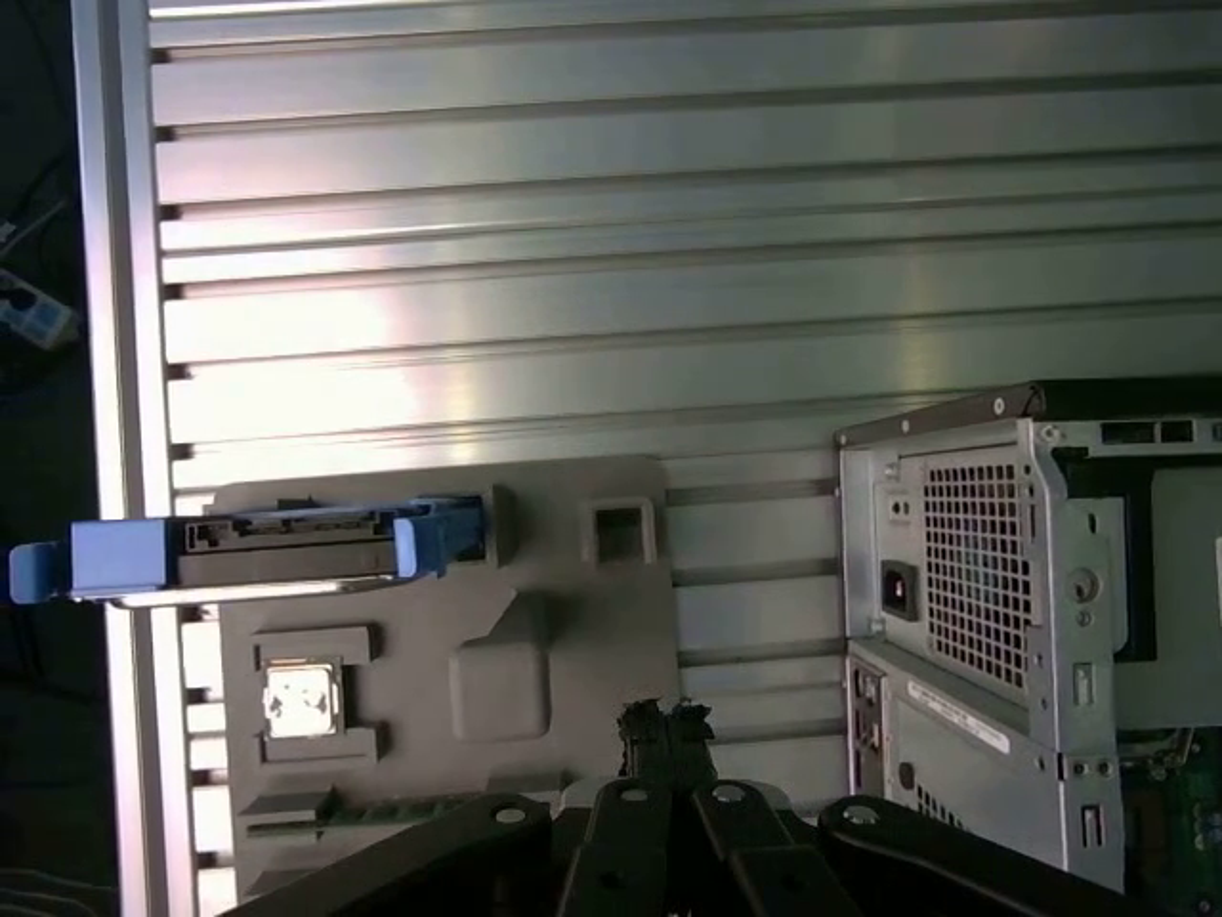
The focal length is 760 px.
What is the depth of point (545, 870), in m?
0.108
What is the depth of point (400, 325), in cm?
37.3
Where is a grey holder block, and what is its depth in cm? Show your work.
Pixel: (499, 669)
Opposite edges: (449, 670), (548, 665)
Span in pixels = sqrt((548 - 449)**2 + (670 - 665)**2) = 99 px
Real span ~ 3.0 cm
Depth = focal length * real span / span in pixels = 760 * 3.0 / 99 = 23.0 cm
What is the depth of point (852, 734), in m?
0.358
